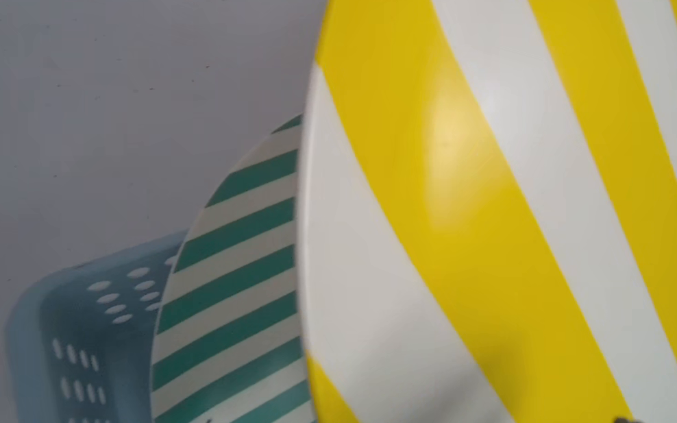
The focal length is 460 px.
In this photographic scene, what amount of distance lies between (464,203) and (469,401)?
0.138 ft

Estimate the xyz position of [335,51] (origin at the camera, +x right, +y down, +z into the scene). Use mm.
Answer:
(0, -26, 79)

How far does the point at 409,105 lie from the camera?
8.9 centimetres

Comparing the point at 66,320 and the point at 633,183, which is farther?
the point at 66,320

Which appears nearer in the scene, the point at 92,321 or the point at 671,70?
the point at 671,70

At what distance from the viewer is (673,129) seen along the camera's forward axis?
0.443 feet

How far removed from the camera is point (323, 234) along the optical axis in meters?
0.084

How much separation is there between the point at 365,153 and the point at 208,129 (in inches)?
10.68

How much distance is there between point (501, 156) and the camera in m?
0.103

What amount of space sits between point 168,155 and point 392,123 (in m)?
0.266

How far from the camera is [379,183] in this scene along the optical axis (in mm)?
89

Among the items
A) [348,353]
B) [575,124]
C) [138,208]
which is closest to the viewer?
[348,353]

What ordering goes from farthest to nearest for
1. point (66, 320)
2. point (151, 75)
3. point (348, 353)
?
1. point (151, 75)
2. point (66, 320)
3. point (348, 353)

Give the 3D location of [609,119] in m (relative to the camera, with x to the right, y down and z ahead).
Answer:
(0.075, -0.024, 0.120)

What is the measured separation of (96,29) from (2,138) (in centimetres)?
9.8

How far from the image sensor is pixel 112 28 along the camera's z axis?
0.349 metres

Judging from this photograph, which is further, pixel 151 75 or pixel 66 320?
pixel 151 75

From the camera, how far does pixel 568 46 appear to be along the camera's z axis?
0.358 ft

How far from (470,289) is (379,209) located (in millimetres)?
31

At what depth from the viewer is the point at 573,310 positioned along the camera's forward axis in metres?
0.120

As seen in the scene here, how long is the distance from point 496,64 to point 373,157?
38 millimetres

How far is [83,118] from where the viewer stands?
31.9cm

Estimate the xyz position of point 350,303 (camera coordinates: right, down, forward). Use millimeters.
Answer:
(3, 16, 89)
